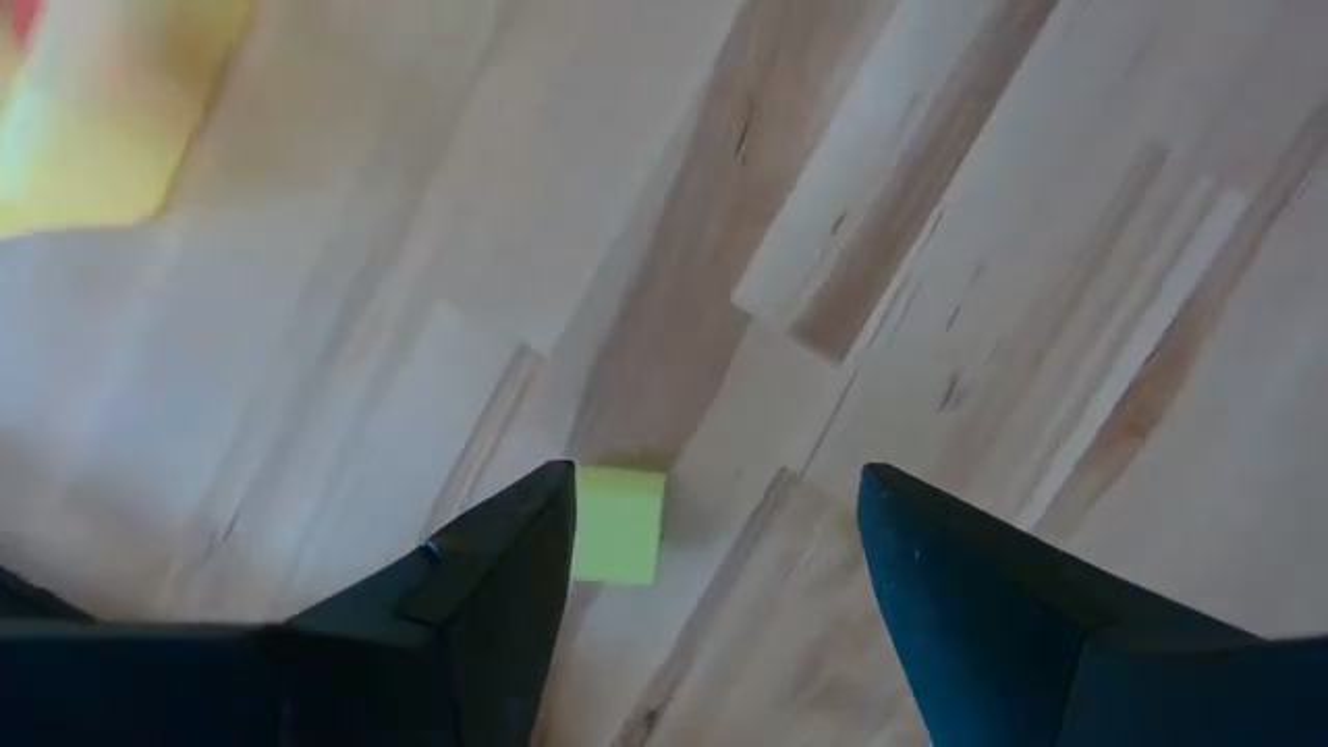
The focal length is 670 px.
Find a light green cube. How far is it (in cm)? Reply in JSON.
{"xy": [619, 494], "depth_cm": 22.6}
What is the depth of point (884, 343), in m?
0.229
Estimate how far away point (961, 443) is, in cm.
23.2
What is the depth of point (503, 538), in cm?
7.6
